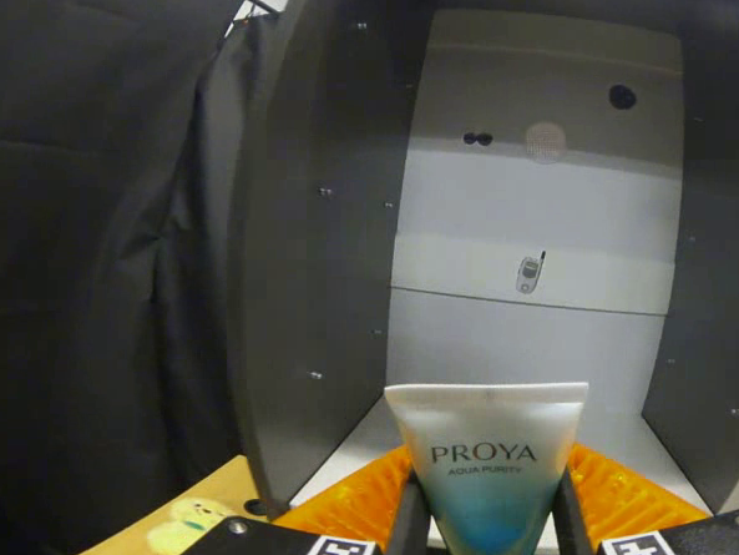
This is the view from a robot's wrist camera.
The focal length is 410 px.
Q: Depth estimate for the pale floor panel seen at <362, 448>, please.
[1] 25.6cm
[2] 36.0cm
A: [2] 36.0cm
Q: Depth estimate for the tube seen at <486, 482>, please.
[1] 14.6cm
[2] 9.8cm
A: [2] 9.8cm
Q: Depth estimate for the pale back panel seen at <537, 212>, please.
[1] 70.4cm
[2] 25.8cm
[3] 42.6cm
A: [3] 42.6cm
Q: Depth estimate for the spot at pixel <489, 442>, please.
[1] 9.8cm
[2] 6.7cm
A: [1] 9.8cm
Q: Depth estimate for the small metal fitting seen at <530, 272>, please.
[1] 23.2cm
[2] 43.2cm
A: [2] 43.2cm
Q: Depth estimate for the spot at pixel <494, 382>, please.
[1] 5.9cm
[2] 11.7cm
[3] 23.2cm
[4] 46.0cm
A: [4] 46.0cm
